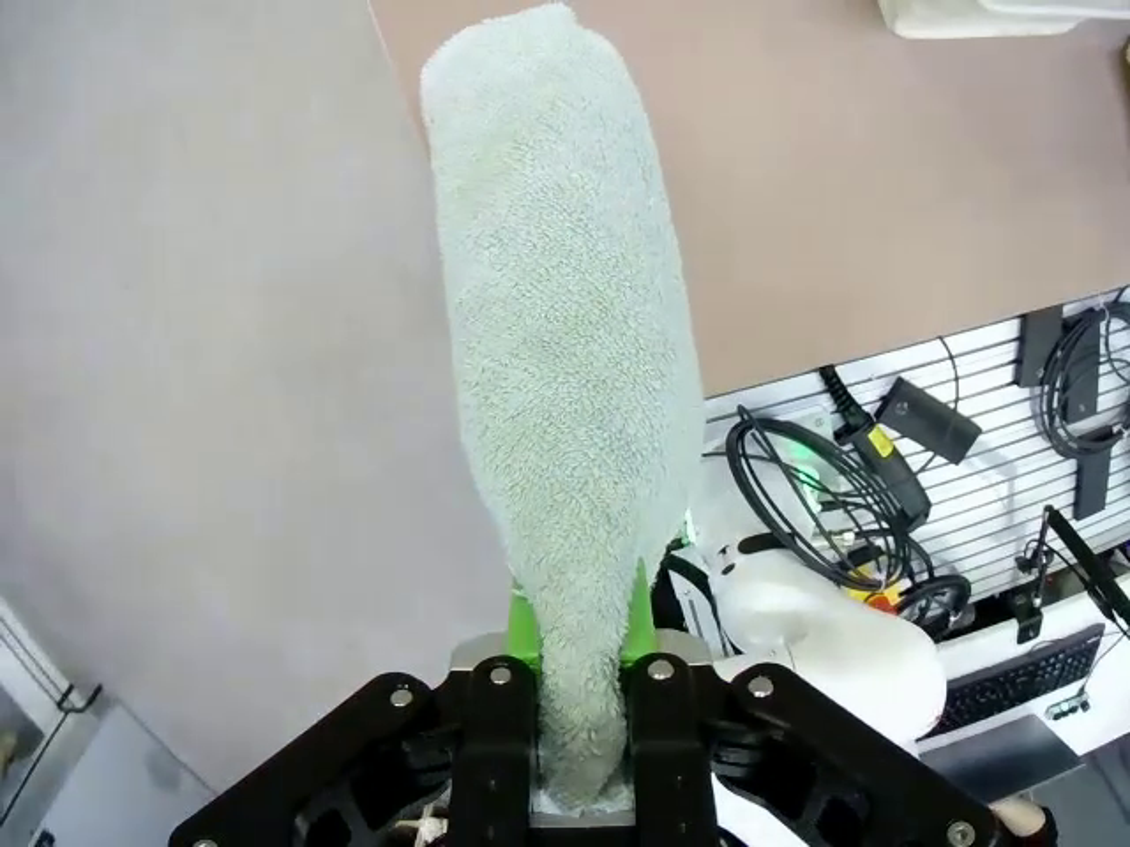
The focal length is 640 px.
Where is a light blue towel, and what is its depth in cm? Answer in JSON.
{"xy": [562, 272], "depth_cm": 15.9}
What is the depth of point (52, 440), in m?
1.805
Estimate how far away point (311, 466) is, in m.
1.718
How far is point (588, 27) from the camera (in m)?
0.428
